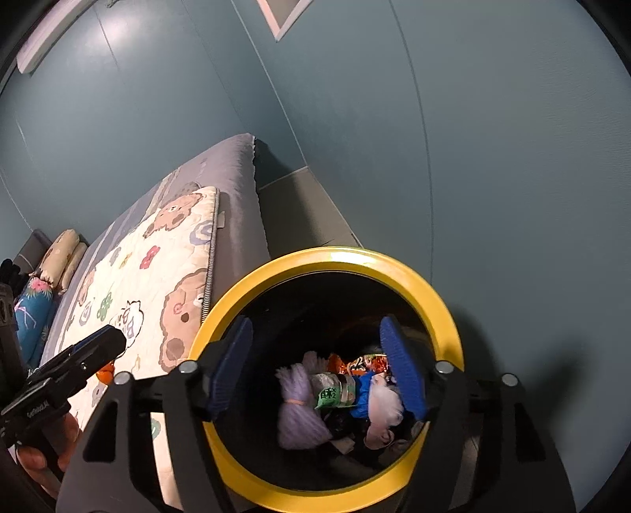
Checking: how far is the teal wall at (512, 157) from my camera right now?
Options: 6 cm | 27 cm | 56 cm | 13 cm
13 cm
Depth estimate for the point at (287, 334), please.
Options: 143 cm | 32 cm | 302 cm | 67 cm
32 cm
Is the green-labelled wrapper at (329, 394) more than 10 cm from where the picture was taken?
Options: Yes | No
Yes
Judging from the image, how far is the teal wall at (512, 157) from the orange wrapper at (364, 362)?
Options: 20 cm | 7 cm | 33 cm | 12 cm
33 cm
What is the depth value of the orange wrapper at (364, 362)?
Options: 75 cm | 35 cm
35 cm
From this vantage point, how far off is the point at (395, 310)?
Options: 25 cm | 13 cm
25 cm
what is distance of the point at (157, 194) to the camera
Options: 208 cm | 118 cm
118 cm
